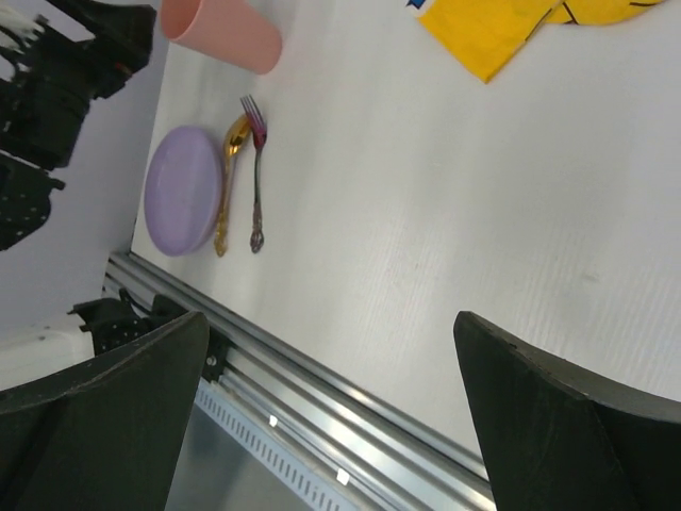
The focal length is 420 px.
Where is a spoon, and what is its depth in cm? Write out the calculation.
Location: (239, 130)
Opposite edges: (214, 246), (241, 116)
Size in the image = sqrt((241 - 214)^2 + (246 - 116)^2) = 133 px
Actual size ≈ 18.3 cm
Depth = focal length * actual size / size in the image = 420 * 18.3 / 133 = 57.8 cm
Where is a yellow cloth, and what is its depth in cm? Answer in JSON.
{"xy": [483, 32], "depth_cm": 36.6}
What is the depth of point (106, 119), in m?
0.739
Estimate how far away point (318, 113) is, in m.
0.488
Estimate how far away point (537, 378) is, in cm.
8.9
